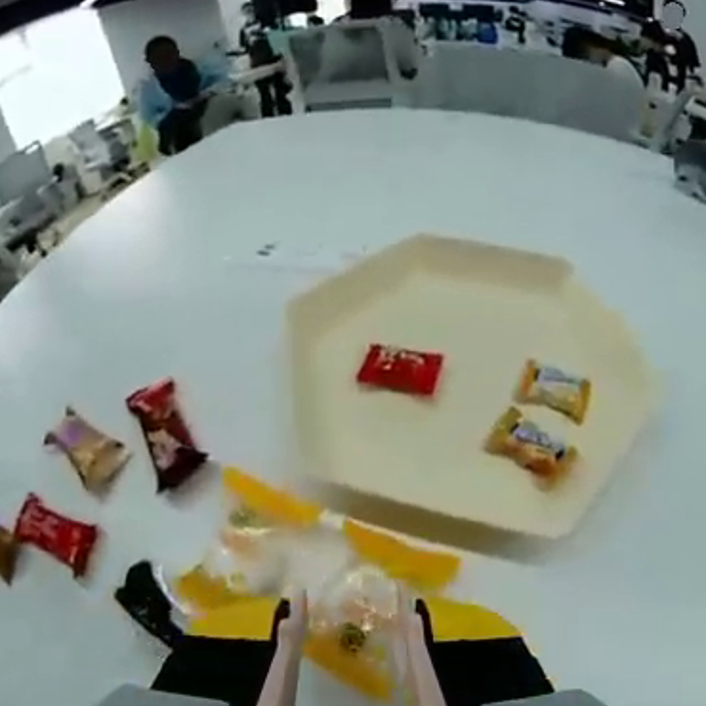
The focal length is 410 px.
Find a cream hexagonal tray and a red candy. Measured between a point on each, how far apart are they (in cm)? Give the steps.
Cream hexagonal tray: pixel (495, 308), depth: about 25.2 cm
Red candy: pixel (394, 369), depth: about 21.9 cm
Gap in the image plane: about 8.6 cm
Depth gap = 25.2 - 21.9 = 3.3 cm
Total distance = sqrt(gap in the image plane^2 + depth gap^2) = sqrt(8.6^2 + 3.3^2) = 9.2 cm
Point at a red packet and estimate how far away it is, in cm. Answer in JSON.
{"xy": [178, 456], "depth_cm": 20.6}
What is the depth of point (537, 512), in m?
0.173
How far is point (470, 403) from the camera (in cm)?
21.2
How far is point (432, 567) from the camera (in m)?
0.157
